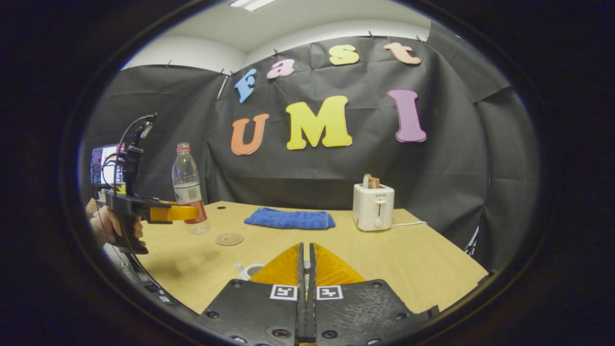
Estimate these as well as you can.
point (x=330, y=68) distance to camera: 701 millimetres
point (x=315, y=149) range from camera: 745 millimetres
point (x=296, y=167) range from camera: 777 millimetres
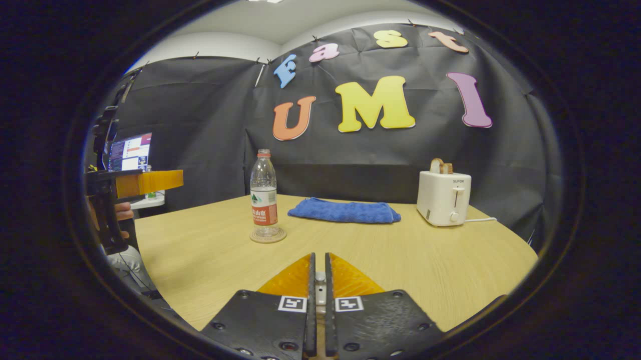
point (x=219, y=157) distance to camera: 918 millimetres
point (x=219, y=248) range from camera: 251 millimetres
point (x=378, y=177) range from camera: 624 millimetres
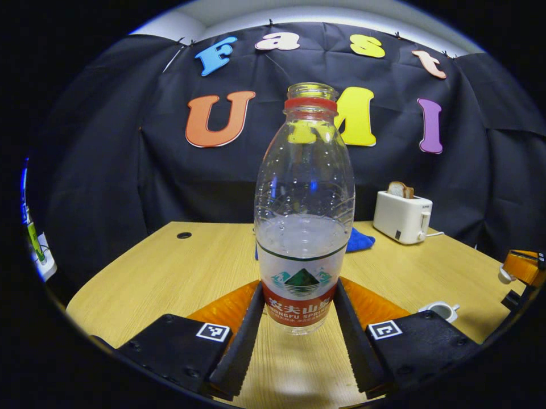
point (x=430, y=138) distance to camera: 538 millimetres
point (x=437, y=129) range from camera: 515 millimetres
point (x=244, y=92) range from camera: 591 millimetres
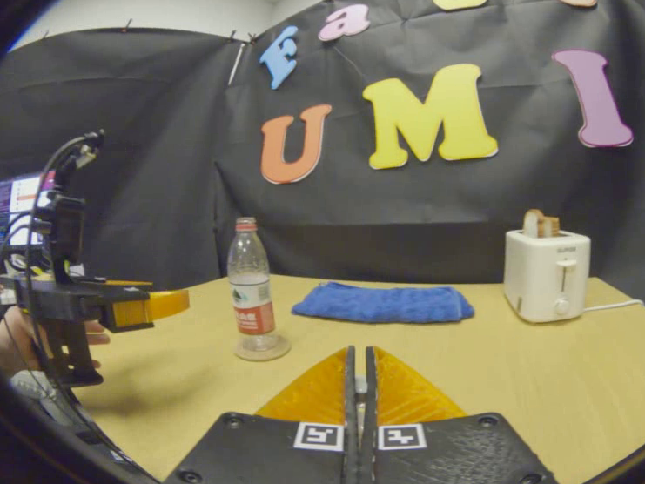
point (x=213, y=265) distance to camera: 1123 millimetres
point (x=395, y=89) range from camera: 659 millimetres
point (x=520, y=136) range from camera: 463 millimetres
